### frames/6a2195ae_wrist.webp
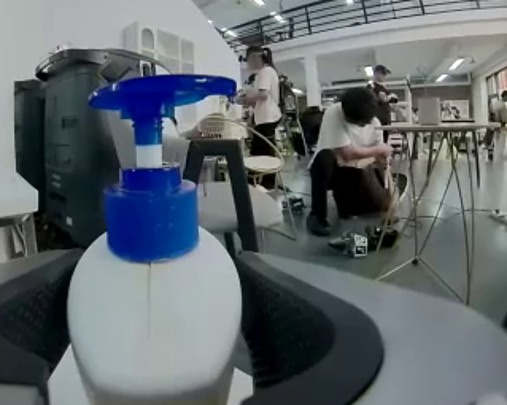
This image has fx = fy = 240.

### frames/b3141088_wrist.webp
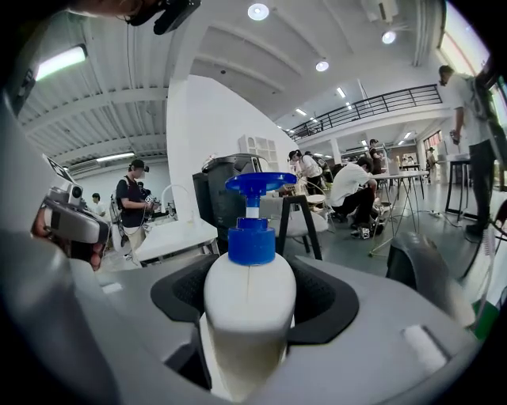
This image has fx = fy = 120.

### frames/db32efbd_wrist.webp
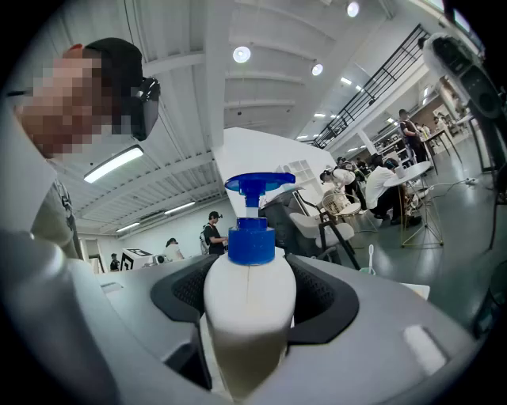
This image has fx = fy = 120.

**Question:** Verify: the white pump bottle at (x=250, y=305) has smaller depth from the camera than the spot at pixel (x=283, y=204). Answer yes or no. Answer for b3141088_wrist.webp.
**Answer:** Yes.

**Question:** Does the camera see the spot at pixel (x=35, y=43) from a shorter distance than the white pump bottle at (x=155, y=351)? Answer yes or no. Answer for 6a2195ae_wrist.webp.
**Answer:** No.

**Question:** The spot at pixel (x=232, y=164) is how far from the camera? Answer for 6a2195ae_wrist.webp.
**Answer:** 549 mm.

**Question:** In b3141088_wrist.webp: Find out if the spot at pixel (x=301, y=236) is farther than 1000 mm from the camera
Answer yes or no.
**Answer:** No.

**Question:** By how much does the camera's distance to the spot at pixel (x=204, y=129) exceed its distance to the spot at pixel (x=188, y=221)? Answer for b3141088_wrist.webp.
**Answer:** 1027 mm.

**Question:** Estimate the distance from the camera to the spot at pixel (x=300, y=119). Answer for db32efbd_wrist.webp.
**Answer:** 5730 mm.

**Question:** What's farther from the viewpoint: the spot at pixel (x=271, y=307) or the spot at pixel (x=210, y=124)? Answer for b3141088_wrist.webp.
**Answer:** The spot at pixel (x=210, y=124).

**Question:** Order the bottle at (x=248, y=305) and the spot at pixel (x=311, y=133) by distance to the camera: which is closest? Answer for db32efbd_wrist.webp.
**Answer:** The bottle at (x=248, y=305).

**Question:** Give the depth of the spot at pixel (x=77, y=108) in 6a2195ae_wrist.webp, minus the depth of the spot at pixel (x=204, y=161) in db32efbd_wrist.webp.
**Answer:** -1695 mm.

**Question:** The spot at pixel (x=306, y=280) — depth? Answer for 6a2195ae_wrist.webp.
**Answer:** 83 mm.

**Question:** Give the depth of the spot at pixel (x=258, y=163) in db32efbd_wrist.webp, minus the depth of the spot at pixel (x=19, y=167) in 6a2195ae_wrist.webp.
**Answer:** 2081 mm.

